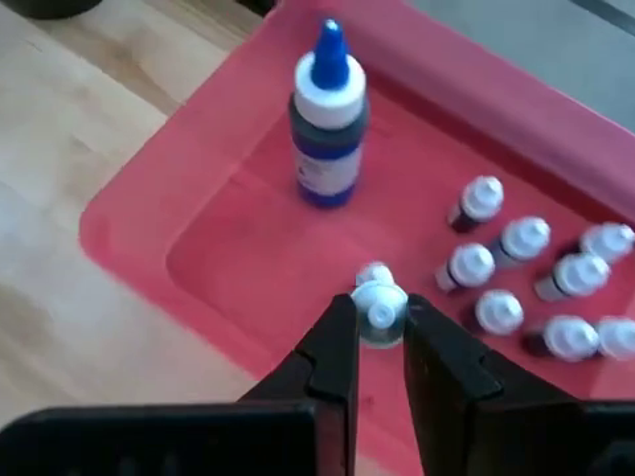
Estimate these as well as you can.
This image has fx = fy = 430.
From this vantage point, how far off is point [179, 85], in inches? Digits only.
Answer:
10.8
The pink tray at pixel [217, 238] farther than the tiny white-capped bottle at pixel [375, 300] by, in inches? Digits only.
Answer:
5.5
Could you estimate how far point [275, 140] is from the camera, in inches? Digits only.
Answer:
10.3
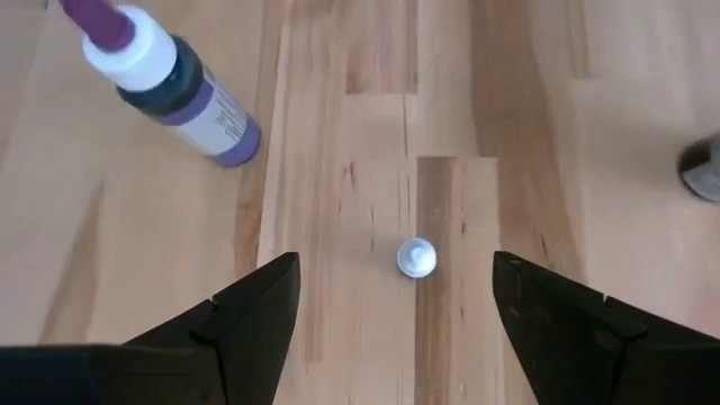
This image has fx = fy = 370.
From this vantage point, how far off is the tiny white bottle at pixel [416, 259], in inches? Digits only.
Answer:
6.2
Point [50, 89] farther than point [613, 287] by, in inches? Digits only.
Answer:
2.4
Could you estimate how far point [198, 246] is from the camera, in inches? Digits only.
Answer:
8.2
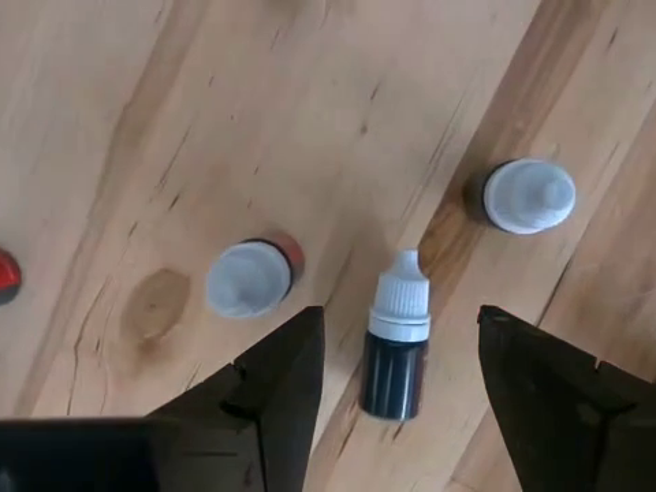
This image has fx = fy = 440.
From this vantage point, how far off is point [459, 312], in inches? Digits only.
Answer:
5.4
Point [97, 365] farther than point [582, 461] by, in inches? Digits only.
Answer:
3.4
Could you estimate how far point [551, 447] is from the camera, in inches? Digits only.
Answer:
2.8
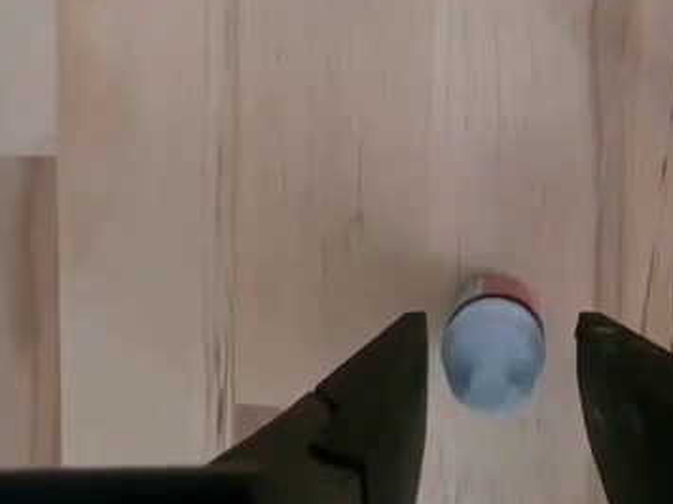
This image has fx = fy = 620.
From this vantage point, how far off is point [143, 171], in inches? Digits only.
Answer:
6.0
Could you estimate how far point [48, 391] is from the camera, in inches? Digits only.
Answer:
6.5
